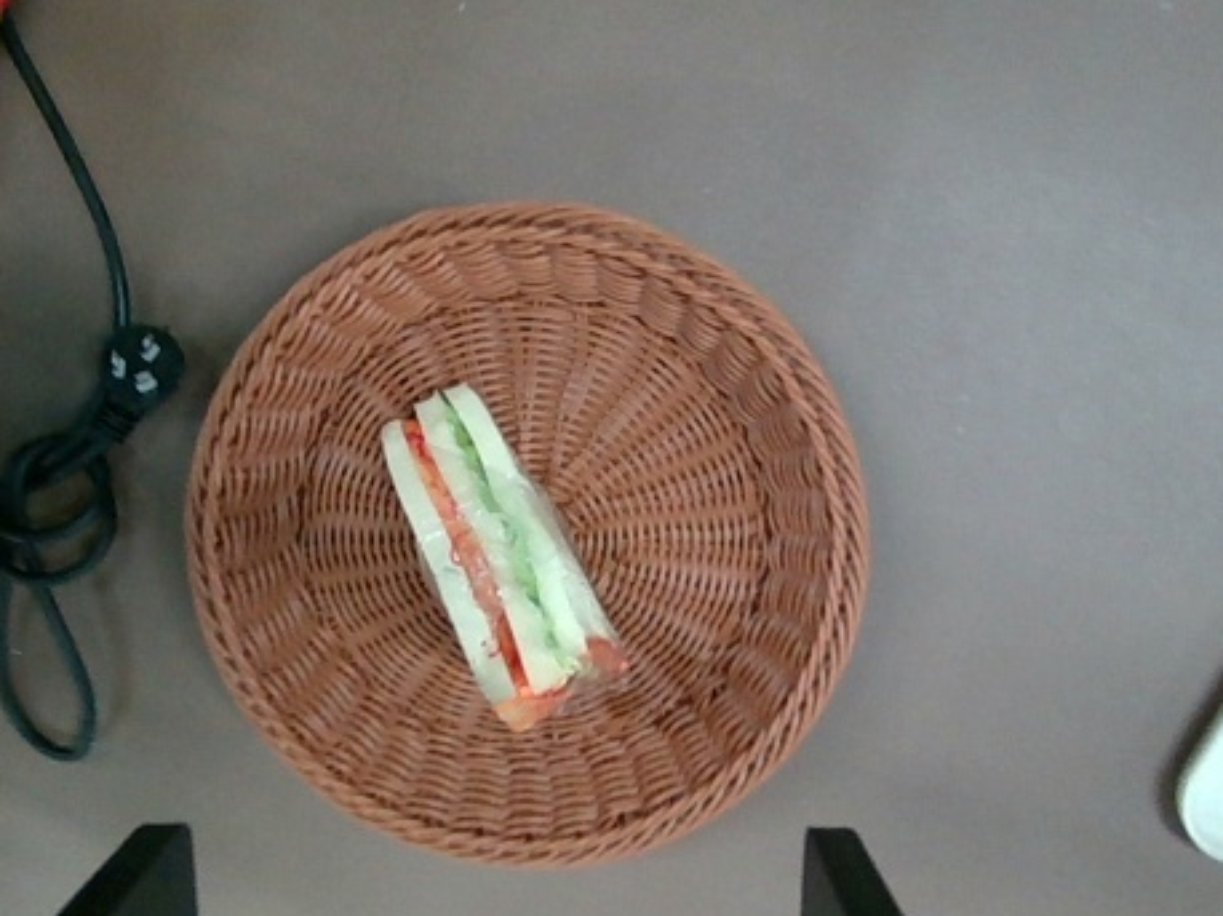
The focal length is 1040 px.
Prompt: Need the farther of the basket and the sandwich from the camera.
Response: The basket

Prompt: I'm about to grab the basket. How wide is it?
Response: 11.4 inches

